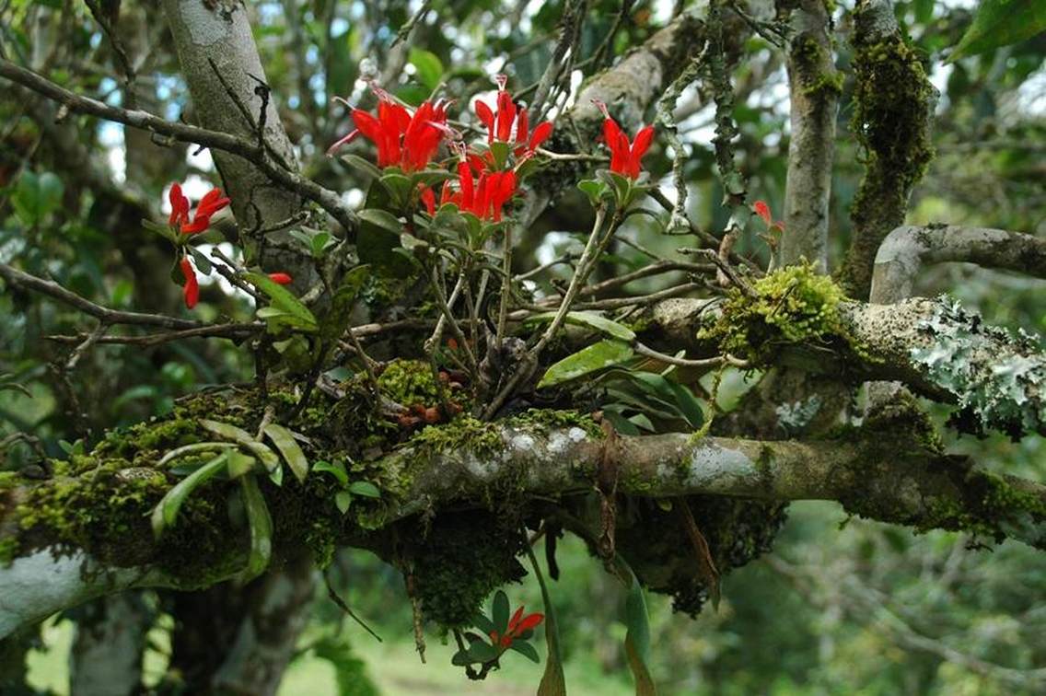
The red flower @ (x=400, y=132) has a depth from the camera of 109.5 centimeters.
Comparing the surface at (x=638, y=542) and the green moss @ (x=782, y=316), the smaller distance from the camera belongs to the green moss @ (x=782, y=316).
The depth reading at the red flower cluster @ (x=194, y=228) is 115.0 centimeters.
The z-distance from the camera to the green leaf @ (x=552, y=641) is 126.3 centimeters.
